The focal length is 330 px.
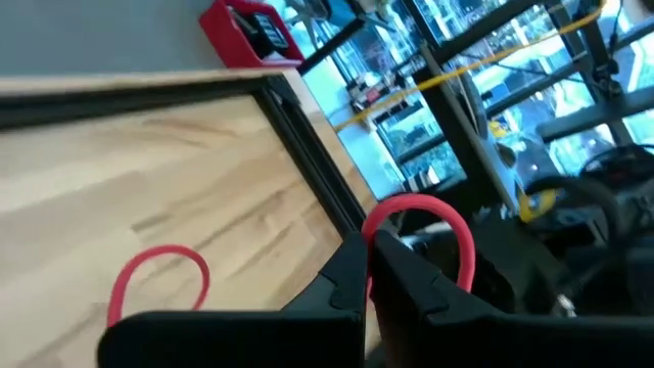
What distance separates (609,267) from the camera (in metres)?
0.194

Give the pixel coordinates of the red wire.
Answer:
[371, 225]

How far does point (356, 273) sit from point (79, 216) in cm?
26.0

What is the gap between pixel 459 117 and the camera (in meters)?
0.787

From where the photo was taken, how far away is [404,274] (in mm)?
71

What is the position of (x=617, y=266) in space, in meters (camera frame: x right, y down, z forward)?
(0.168, 0.046, 0.191)

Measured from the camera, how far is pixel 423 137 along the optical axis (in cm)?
312.5

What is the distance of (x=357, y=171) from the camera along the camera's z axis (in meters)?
0.657

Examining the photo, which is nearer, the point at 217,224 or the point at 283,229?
the point at 217,224

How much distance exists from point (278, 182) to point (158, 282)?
0.694 feet

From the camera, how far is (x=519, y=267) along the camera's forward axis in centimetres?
17.6

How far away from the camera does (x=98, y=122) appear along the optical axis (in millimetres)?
288

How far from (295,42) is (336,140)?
1.852 meters

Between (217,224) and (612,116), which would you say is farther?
(612,116)

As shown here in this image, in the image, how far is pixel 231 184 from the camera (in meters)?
0.380

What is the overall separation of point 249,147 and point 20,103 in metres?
0.232

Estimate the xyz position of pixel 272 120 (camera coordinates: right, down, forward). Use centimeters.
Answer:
(-8.6, -10.0, 49.4)

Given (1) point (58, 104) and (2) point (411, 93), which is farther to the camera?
(2) point (411, 93)
